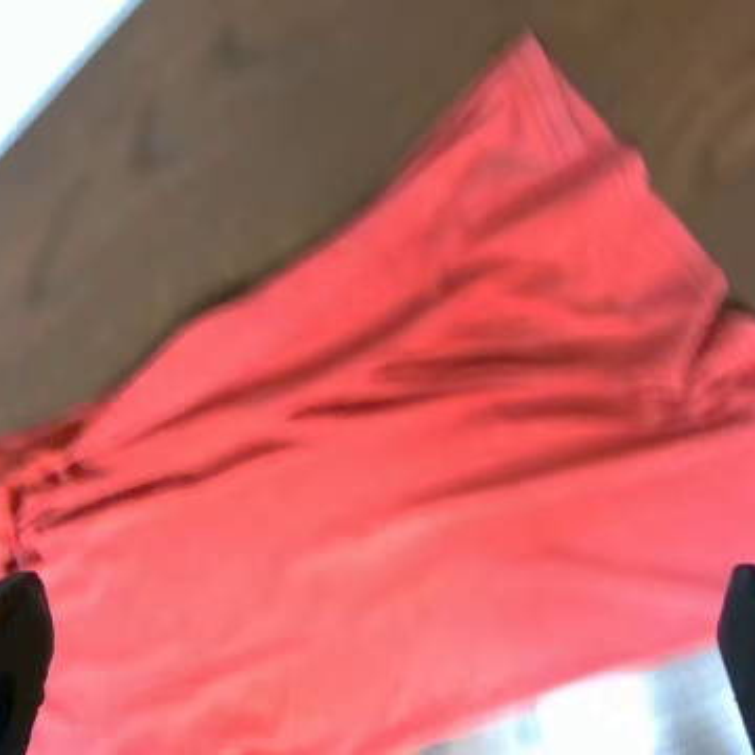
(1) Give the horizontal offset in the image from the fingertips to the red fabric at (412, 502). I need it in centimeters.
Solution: right 1.9 centimeters
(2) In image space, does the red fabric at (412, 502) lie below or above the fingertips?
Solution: above
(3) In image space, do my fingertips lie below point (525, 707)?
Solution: no
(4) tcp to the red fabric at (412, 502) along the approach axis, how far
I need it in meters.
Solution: approximately 0.298 meters
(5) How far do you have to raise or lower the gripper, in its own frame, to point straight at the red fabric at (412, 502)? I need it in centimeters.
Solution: down 18.9 centimeters
